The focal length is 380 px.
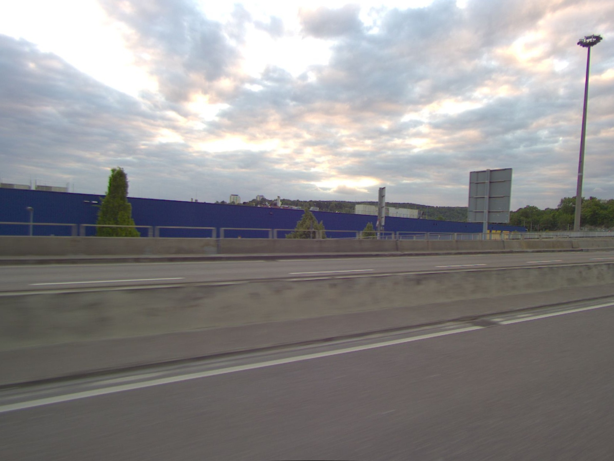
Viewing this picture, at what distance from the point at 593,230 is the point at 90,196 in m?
75.1

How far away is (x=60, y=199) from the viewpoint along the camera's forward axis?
44007mm

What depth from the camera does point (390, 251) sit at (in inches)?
749

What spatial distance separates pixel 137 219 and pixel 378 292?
1887 inches

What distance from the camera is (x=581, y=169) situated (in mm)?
60543

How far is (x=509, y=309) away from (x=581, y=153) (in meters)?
68.5

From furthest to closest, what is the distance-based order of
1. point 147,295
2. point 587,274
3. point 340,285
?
point 587,274 → point 340,285 → point 147,295

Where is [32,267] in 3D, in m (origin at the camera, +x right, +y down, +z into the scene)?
(-7.67, 1.01, 10.74)

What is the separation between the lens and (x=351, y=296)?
631 cm

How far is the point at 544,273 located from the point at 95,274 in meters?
11.4

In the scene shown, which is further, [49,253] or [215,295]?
[49,253]

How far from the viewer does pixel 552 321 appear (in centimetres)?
653

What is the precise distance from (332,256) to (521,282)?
8.77 m

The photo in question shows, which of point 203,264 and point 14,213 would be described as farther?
point 14,213

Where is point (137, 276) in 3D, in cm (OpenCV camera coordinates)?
(-428, 111, 965)

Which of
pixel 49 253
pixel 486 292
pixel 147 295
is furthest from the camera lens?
pixel 49 253

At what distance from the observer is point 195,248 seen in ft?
46.9

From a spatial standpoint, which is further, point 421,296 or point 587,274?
point 587,274

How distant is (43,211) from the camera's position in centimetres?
4313

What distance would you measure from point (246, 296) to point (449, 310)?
3767 millimetres

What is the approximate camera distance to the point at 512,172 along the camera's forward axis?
2485 centimetres

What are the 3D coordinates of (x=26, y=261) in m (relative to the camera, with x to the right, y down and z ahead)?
(-8.23, 0.87, 11.30)

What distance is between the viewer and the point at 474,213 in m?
27.1
